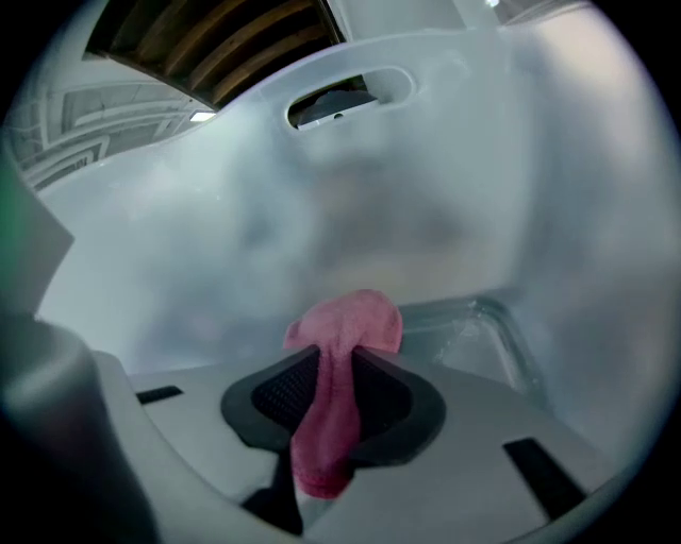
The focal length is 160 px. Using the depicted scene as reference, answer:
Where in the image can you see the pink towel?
(345,320)

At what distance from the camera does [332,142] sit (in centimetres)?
69.2
